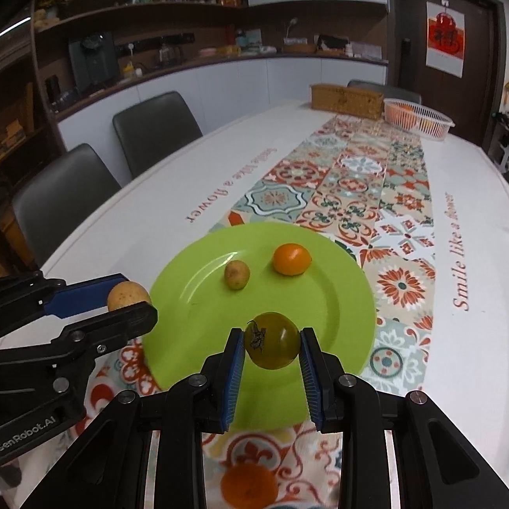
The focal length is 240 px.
- Give your best guess for how wide the small orange at (291, 259) is. I need it in mm. No need to be exact.
- About 38 mm.
- To grasp the tan fruit at (236, 271), what opening width is needed? I need it in mm. No need to be exact.
- About 25 mm.
- Find the distance between the green plate at (330, 299) and the camera. I need it in mm. No need to be exact.
- About 224 mm.
- Depth to the small orange at (291, 259), please. I need it in mm. No need to be exact.
- About 233 mm.
